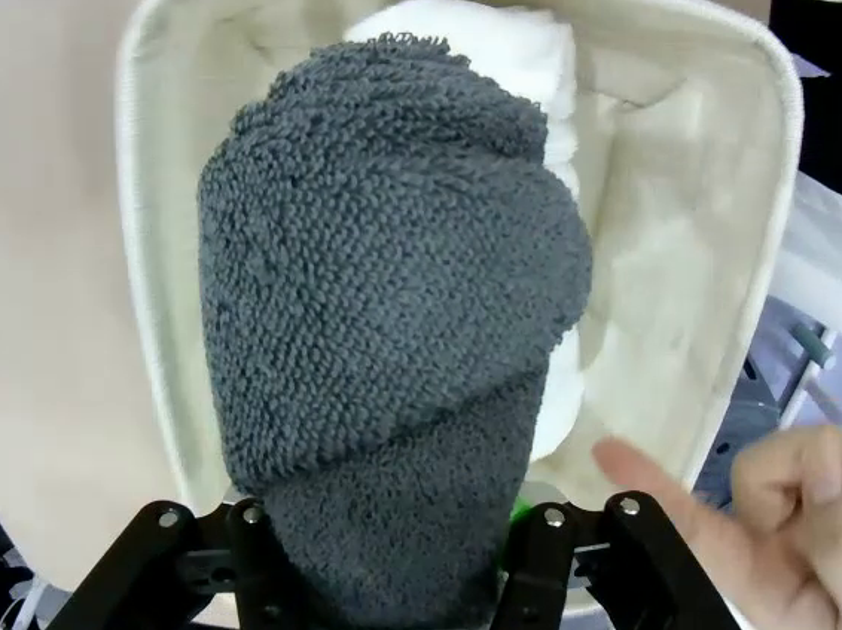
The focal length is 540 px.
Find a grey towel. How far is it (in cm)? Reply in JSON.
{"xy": [389, 321], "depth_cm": 8.3}
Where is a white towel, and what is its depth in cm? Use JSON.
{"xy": [509, 60], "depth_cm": 15.7}
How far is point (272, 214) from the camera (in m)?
0.082
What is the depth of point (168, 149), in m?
0.161
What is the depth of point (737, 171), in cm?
18.0
